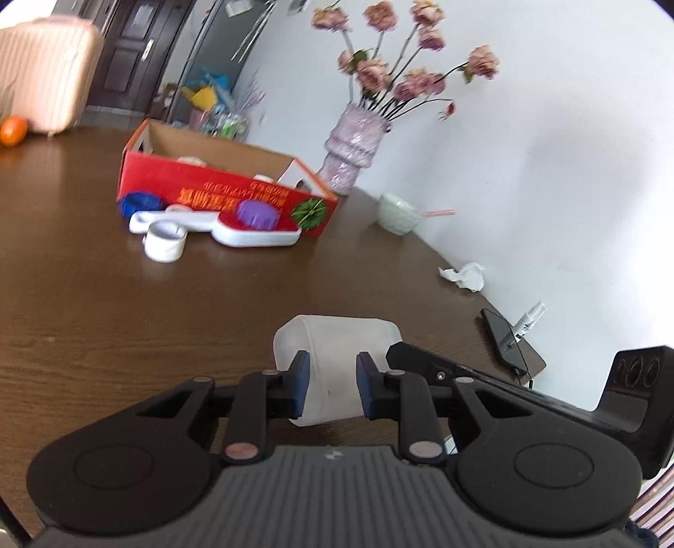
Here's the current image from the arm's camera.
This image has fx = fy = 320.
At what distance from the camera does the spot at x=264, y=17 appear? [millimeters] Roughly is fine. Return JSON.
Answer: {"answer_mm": 2102}
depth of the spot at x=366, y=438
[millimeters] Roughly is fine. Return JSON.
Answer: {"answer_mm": 226}
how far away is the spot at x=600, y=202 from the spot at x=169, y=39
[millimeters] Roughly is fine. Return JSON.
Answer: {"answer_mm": 4822}
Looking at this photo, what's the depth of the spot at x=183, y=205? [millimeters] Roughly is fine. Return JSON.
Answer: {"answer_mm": 373}
